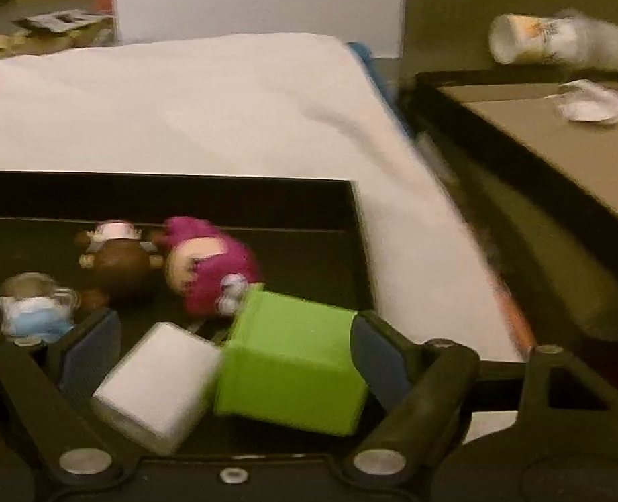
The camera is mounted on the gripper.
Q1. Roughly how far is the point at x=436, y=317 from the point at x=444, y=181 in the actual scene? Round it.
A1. about 20 cm

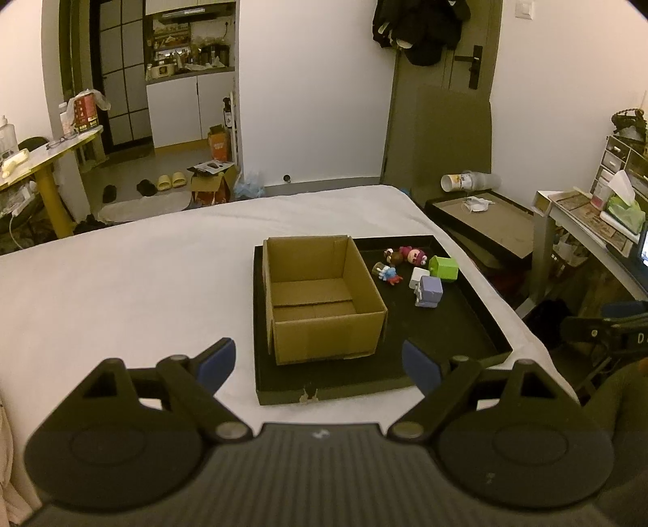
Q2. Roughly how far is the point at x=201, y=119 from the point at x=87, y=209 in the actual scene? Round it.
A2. about 122 cm

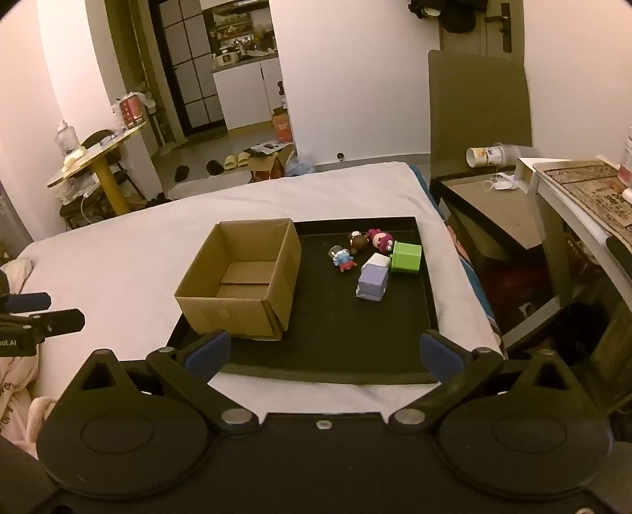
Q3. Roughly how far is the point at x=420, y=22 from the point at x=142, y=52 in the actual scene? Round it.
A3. about 270 cm

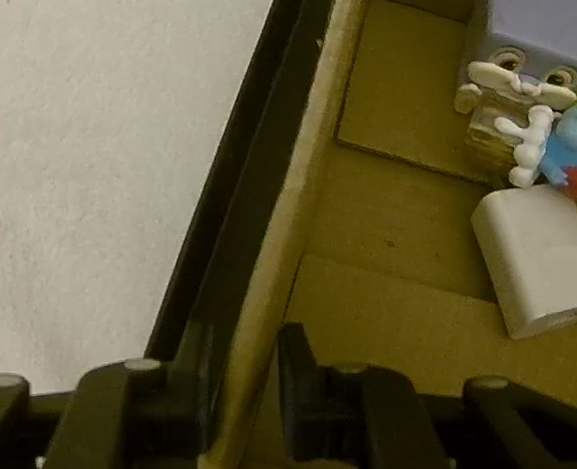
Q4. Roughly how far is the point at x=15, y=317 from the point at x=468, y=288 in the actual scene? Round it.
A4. about 15 cm

